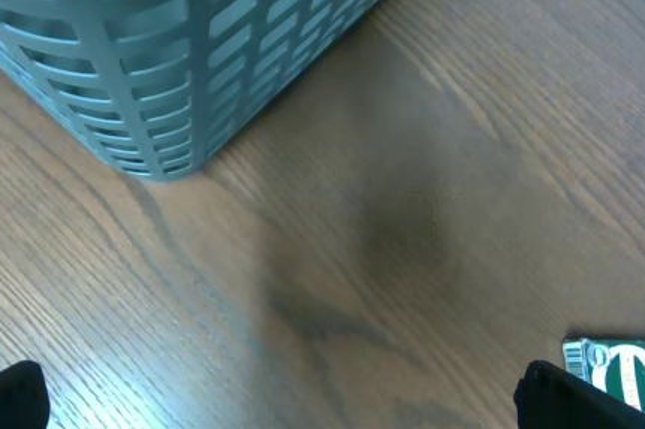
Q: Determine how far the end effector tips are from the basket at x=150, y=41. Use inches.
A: Estimated at 5.1 inches.
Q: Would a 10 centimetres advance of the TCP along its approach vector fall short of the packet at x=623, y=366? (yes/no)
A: yes
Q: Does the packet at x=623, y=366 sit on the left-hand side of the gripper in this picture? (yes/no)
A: no
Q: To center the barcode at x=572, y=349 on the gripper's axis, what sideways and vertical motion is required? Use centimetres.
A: Go 21.1 centimetres to the right and 16.3 centimetres down.
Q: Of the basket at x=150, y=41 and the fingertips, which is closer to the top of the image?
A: The basket at x=150, y=41 is closer to the top edge than the fingertips.
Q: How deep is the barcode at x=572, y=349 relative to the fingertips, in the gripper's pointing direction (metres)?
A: 0.200 metres.
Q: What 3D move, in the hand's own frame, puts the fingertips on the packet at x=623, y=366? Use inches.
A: The hand-frame displacement from the fingertips to the packet at x=623, y=366 is 9.2 inches to the right, 6.3 inches down and 7.1 inches forward.
